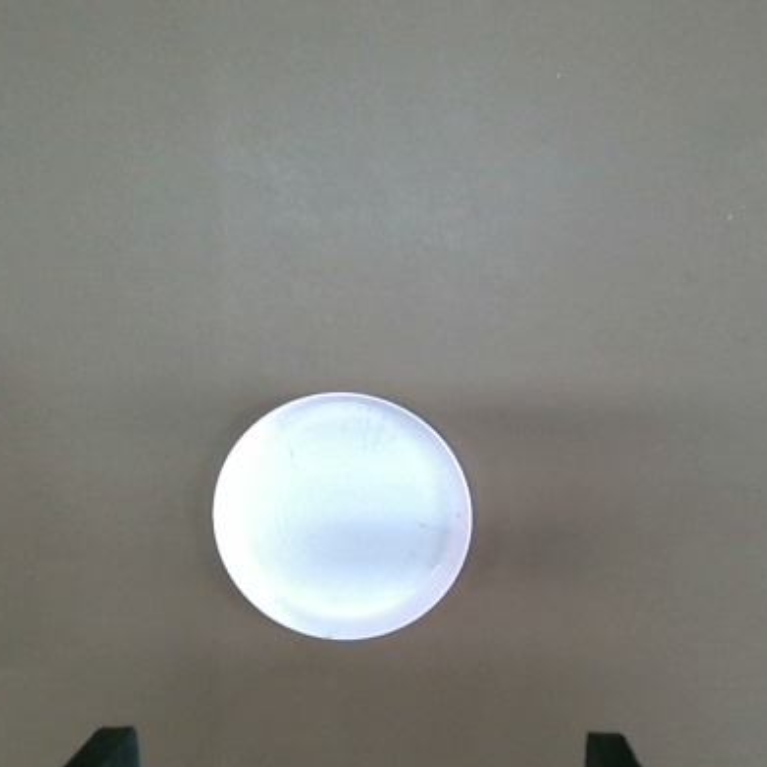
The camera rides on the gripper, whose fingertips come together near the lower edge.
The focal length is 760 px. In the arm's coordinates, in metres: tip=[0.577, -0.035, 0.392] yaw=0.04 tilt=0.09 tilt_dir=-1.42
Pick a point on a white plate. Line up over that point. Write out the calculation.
White plate: at (344, 505)
Spot straight below the gripper: (394, 445)
Error right in the picture ≈ -0.038 m
Error up in the picture ≈ -0.044 m
Picture right, in the arm's axes = (cos(yaw), sin(yaw)) = (cos(0.04), sin(0.04)) = (0.999, 0.040)
Picture up, in the arm's axes = (-sin(yaw), cos(yaw)) = (-0.040, 0.999)
Move = error right × picture right + error up × picture up = -0.038 × (0.999, 0.040) + (-0.044) × (-0.040, 0.999) = (-0.036, -0.045) m
New position = tip + move = (0.577, -0.035) + (-0.036, -0.045) = (0.541, -0.080) m
Distance to move = √((-0.036)² + (-0.045)²) = 0.058 m
Lined up already (within 0.02 m)? 0.058 ≥ 0.02, so no
